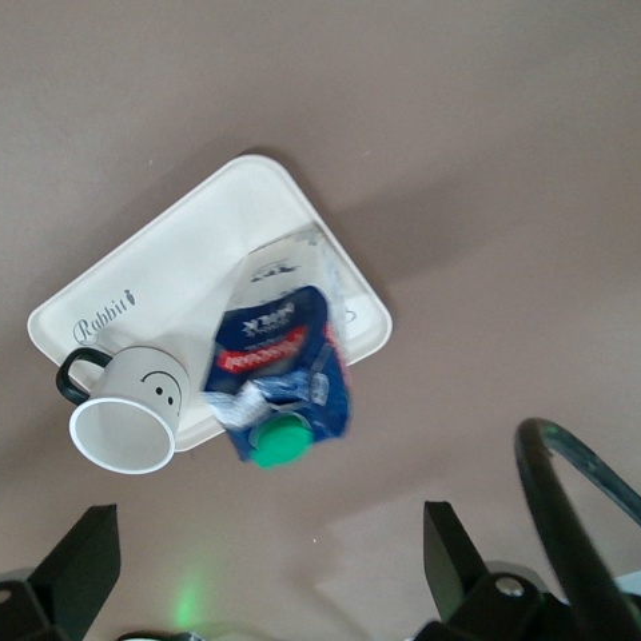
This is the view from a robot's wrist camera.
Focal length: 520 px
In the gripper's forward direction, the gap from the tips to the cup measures 35 cm.
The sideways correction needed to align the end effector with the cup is 17 cm to the left.
